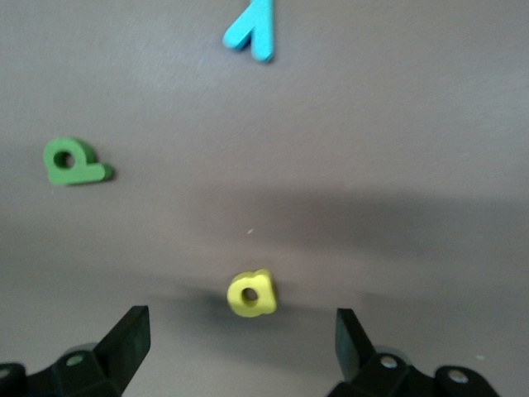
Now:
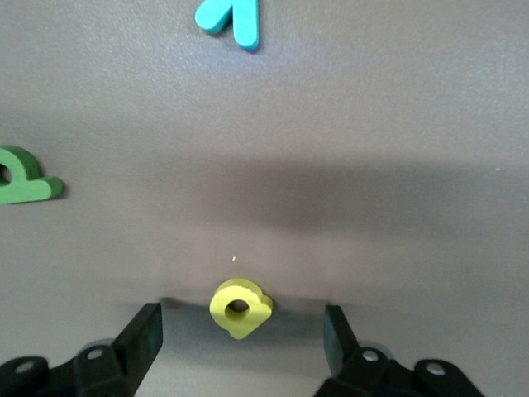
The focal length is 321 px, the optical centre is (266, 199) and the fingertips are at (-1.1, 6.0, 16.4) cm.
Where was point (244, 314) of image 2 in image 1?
[255, 303]
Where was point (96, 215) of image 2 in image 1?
[137, 195]
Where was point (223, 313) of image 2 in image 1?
[237, 300]
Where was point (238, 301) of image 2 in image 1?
[250, 290]
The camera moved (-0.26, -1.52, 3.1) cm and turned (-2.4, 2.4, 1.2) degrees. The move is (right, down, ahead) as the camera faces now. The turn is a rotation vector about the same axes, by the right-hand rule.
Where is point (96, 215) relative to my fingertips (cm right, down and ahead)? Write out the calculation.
Match in image 1: (137, 195)
Lens distortion: small
Corrected for the turn = (137, 195) rotated by (2.4, -2.4, -1.2) degrees = (121, 184)
Shift in y = 184 - 215 = -31 px
Pixels from centre = 184 - 199 = -15 px
Depth = (focal length × move down - pixels from centre × move ahead) / shift = (321 × (-1.52) - (-15) × 3.1) / (-31) = (-487.92 - (-46.5)) / (-31) = -441.42 / (-31) = 14.2 cm
Right of the camera = (x - centre x) × depth / focal length = (96 - 266) × 14.2 / 321 = -7.5 cm
Down from the camera = (y - centre y) × depth / focal length = (215 - 199) × 14.2 / 321 = 0.7 cm
Offset = (right, down, depth) - fingertips = (-7.5, 0.7, 14.2) - (-1.1, 6.0, 16.4) = (-6.4, -5.3, -2.2) cm
Between the fingers? no
